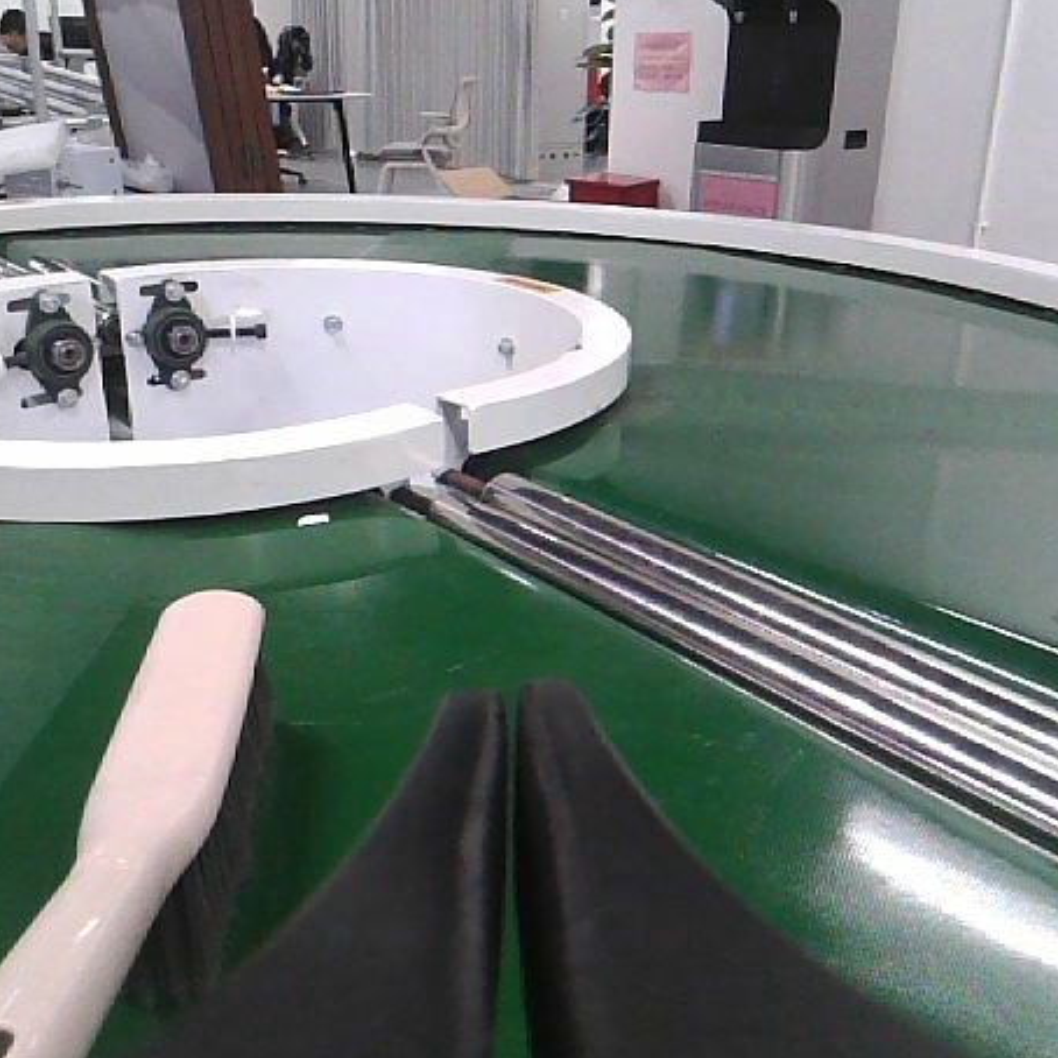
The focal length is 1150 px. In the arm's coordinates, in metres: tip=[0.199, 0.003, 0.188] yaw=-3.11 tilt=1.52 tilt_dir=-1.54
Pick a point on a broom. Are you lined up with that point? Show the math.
Broom: pixel (164, 756)
Going straight down, the gripper lands: below the image
Offset right in the image ≈ -0.091 m
Offset up in the image ≈ 0.174 m
Image right, in the arm's axes = (cos(yaw), sin(yaw)) = (cos(-3.11), sin(-3.11)) = (-1.000, -0.032)
Image up, in the arm's axes = (-sin(yaw), cos(yaw)) = (0.032, -1.000)
Move = offset right × image right + offset up × image up = -0.091 × (-1.000, -0.032) + 0.174 × (0.032, -1.000) = (0.097, -0.171) m
Target = tip + move = (0.199, 0.003) + (0.097, -0.171) = (0.296, -0.168) m
Length of the move = √(0.097² + (-0.171)²) = 0.197 m
Lined up (within 0.02 m)? 0.197 ≥ 0.02, so no
